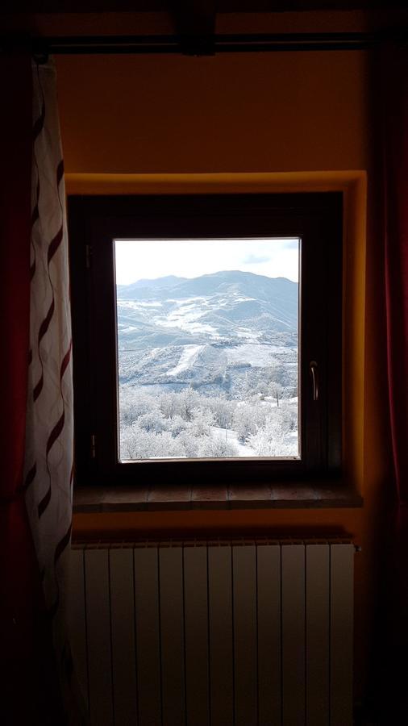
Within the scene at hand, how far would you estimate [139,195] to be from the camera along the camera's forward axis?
67.7 inches

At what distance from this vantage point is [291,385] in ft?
5.87

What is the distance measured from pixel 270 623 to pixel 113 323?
1180 mm

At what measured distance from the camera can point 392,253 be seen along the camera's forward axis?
1478mm

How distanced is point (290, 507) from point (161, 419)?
0.56 metres

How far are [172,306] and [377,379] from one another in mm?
788

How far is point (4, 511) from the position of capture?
4.61ft

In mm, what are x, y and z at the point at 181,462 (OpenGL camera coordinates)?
(-84, -377, -1784)

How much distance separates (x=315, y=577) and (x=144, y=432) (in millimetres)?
780

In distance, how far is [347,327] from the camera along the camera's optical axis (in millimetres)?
1755

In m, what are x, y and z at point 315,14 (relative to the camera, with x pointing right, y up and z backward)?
(0.36, 1.12, -1.51)

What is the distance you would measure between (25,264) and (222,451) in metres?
0.95

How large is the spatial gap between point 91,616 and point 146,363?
0.89 meters

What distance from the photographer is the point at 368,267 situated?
1.59 meters

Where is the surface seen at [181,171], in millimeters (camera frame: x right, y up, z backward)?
(-74, 638, -1571)

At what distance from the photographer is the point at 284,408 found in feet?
5.86

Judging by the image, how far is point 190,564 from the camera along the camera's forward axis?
61.7 inches

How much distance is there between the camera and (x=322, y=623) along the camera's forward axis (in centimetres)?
159
